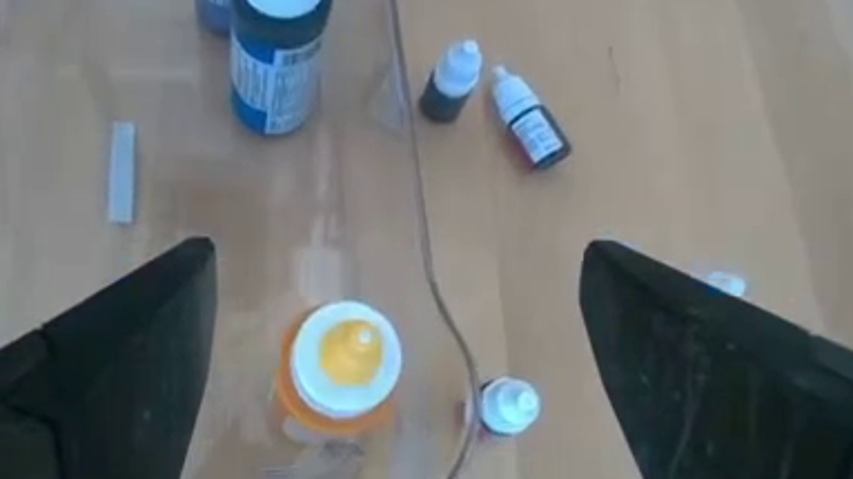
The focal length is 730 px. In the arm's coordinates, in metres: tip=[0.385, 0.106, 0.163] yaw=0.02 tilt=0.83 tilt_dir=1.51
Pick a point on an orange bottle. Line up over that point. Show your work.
Orange bottle: pixel (341, 368)
Where the gripper would land: (352, 375)
Error right in the picture ≈ -0.003 m
Error up in the picture ≈ 0.002 m
Picture right, in the arm's axes = (cos(yaw), sin(yaw)) = (cos(0.02), sin(0.02)) = (1.000, 0.020)
Picture up, in the arm's axes = (-sin(yaw), cos(yaw)) = (-0.020, 1.000)
Move = error right × picture right + error up × picture up = -0.003 × (1.000, 0.020) + 0.002 × (-0.020, 1.000) = (-0.003, 0.002) m
Target = tip + move = (0.385, 0.106) + (-0.003, 0.002) = (0.382, 0.108) m
Distance to move = √((-0.003)² + 0.002²) = 0.004 m
Lined up already (within 0.02 m)? 0.004 < 0.02, so yes
